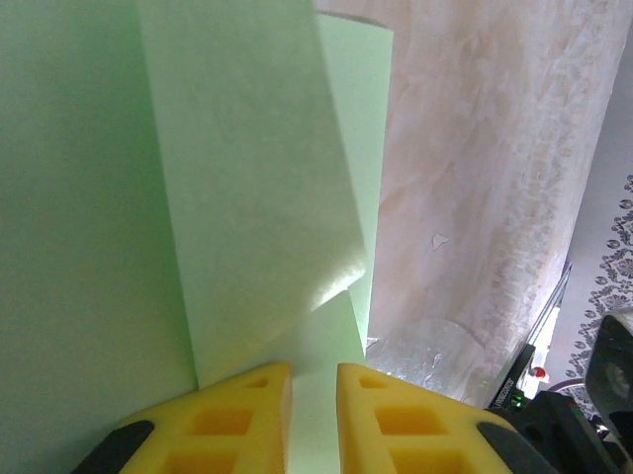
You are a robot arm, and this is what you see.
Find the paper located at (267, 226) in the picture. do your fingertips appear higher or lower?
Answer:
lower
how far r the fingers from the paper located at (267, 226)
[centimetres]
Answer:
~4.1cm
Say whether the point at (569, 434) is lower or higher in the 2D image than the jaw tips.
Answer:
lower
